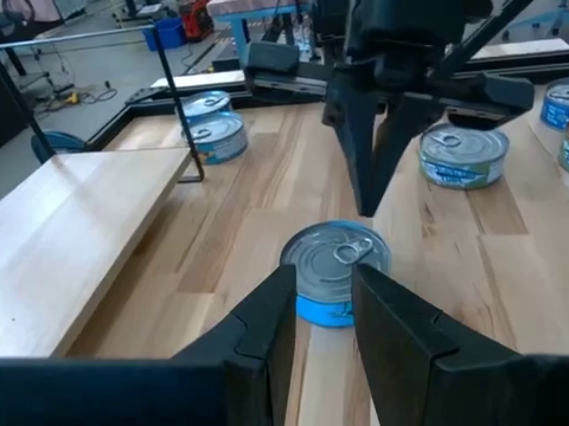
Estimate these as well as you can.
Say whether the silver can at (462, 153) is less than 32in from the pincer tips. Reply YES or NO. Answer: YES.
